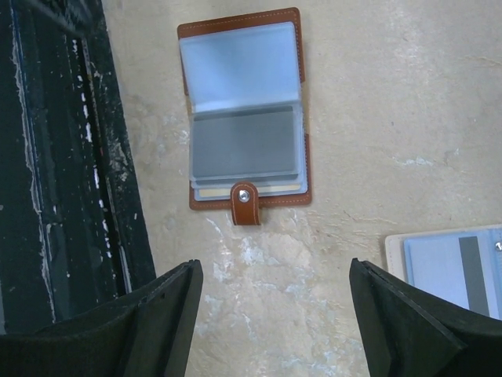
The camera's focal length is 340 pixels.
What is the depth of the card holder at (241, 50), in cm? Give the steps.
True span ≈ 9.8 cm
Edges: (190, 121), (306, 113)
Apparent span = √((306 - 190)² + (121 - 113)²) = 116 px
Depth = focal length × true span / apparent span = 340 × 9.8 / 116 = 28.7 cm
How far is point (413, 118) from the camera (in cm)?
26.8
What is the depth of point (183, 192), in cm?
29.7
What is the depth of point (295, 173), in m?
0.267
